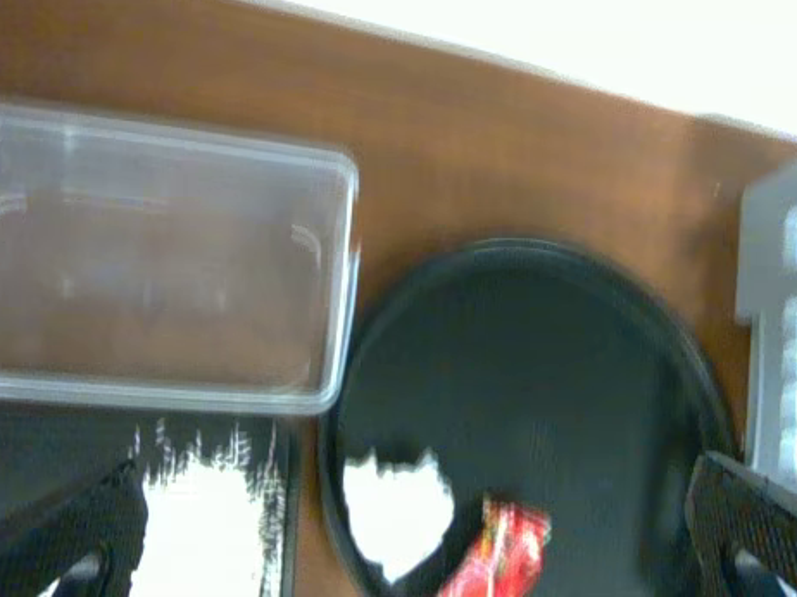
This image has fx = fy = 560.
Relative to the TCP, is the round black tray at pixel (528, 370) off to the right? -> Yes
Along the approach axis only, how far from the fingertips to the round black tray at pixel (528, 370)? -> The round black tray at pixel (528, 370): 34.7 cm.
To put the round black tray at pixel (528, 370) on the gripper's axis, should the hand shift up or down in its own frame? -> Go down.
